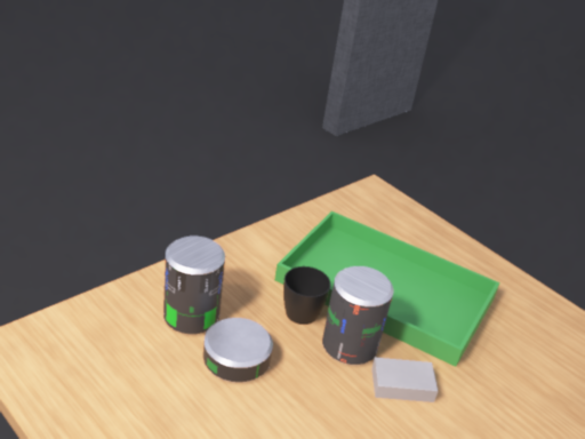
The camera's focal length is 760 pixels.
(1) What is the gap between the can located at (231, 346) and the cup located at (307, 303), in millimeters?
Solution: 55 mm
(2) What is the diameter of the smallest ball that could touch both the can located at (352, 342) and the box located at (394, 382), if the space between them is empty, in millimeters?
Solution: 8 mm
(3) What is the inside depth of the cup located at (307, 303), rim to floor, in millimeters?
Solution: 57 mm
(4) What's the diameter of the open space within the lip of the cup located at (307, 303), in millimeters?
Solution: 60 mm
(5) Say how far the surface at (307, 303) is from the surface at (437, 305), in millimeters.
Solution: 209 mm
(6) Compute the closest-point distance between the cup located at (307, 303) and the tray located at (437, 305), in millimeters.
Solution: 7 mm
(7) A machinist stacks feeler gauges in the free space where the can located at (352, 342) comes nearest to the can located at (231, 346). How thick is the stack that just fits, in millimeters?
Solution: 72 mm
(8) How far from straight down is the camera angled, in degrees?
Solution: 55°
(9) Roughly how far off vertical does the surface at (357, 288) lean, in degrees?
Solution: 90°
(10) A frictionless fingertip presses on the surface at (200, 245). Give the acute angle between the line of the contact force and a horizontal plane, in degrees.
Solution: 90°
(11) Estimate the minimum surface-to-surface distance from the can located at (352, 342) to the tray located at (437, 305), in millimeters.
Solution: 16 mm
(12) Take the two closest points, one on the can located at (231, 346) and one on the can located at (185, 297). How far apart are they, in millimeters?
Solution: 14 mm
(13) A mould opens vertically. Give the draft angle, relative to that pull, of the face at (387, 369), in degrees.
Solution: 90°
